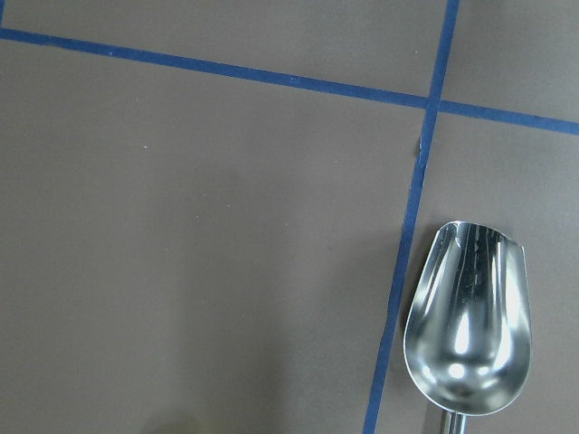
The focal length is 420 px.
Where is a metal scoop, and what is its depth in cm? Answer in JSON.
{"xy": [467, 334], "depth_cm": 33.6}
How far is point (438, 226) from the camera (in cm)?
35.6
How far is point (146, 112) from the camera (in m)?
0.371
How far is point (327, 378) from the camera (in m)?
0.365
